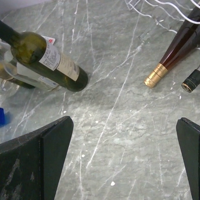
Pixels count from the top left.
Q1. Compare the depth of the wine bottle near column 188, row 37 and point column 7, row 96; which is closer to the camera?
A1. the wine bottle near column 188, row 37

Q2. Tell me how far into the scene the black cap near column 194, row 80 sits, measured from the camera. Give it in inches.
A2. 14.0 in

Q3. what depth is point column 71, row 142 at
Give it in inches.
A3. 20.2 in

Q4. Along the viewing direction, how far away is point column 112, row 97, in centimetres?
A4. 49.6 cm

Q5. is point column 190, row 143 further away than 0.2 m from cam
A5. nope

